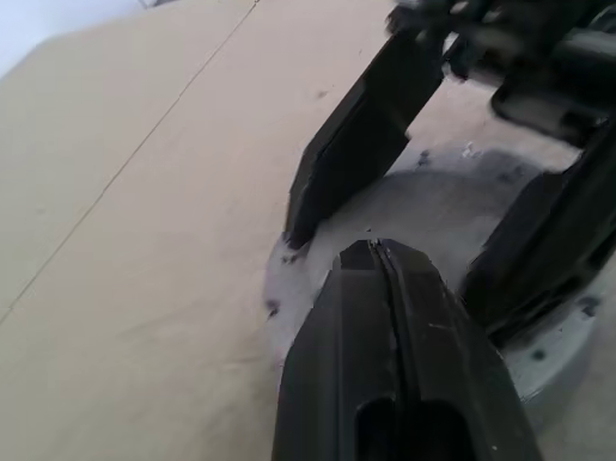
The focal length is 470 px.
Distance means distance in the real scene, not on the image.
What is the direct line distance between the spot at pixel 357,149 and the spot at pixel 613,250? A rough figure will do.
Approximately 7 cm.

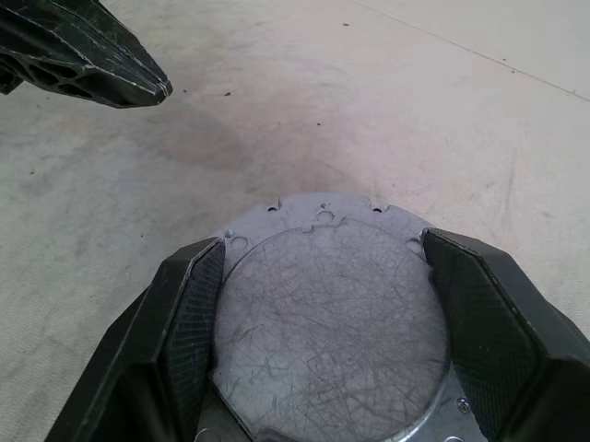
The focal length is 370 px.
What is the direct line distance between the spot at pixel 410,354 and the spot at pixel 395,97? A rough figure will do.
Approximately 12 cm.

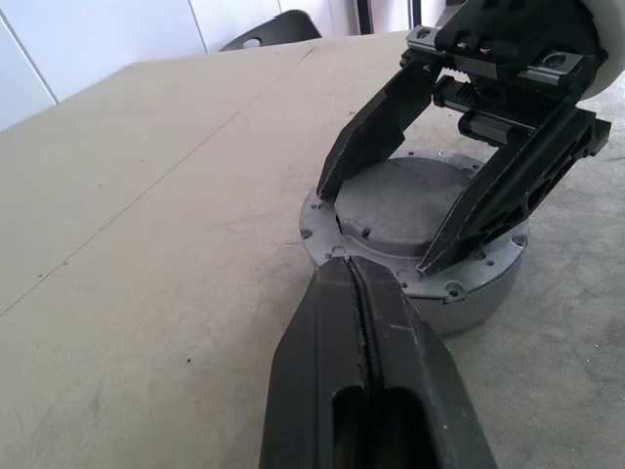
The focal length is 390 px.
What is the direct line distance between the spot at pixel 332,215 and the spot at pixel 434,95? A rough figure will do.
Approximately 7 cm.

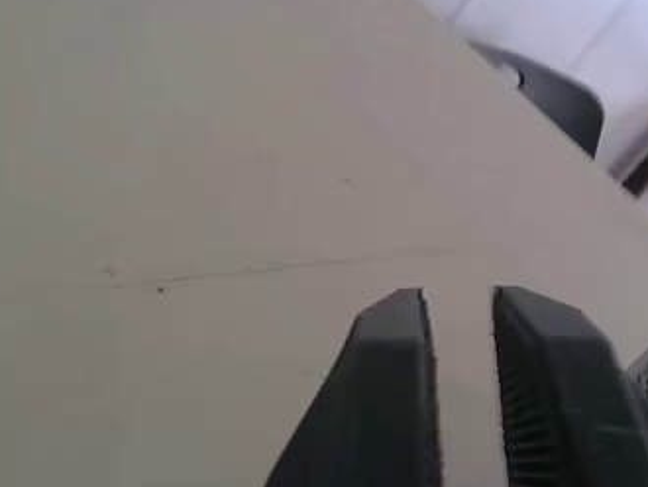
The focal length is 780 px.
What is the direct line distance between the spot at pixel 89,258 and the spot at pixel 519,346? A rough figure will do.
Approximately 17 cm.

